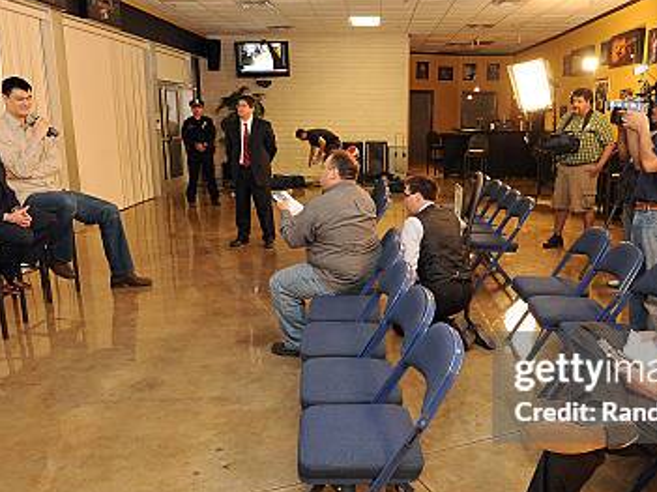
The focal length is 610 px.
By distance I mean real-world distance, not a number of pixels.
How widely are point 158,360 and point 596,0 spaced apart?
880cm

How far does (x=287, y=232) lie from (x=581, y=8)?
8849 millimetres

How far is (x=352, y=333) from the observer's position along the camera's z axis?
9.21 feet

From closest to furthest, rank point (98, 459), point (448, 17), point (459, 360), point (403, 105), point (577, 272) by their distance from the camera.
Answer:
1. point (459, 360)
2. point (98, 459)
3. point (577, 272)
4. point (448, 17)
5. point (403, 105)

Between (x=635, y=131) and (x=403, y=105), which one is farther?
(x=403, y=105)

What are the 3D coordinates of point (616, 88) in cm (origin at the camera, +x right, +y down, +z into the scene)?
(490, -267, 993)

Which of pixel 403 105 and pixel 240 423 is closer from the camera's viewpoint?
pixel 240 423

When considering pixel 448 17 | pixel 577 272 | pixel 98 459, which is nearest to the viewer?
pixel 98 459

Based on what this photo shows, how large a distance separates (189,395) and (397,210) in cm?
680

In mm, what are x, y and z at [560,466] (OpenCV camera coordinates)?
(727, 692, 1820)

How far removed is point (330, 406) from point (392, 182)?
1026 cm

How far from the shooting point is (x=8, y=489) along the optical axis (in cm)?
251

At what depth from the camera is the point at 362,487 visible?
7.67 ft

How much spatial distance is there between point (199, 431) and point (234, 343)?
1.11m

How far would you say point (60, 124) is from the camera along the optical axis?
7651 mm

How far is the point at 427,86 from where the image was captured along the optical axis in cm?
1857

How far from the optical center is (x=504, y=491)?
2325 mm

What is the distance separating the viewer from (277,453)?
265 cm

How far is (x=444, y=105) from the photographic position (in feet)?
61.0

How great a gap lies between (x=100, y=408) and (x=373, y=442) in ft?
6.01

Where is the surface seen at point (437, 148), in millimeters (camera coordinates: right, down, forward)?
(2974, -2636, 16321)

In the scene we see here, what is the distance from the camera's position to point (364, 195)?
3431 millimetres

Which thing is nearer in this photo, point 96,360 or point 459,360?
point 459,360
